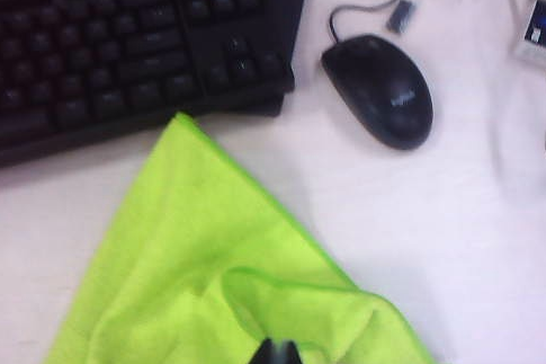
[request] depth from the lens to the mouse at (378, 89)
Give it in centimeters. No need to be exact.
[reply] 38 cm
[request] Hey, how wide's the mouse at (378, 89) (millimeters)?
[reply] 62 mm
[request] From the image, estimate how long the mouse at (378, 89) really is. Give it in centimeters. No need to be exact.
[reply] 11 cm
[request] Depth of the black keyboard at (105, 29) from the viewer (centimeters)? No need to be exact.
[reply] 37 cm
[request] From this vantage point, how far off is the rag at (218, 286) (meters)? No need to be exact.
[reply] 0.30 m
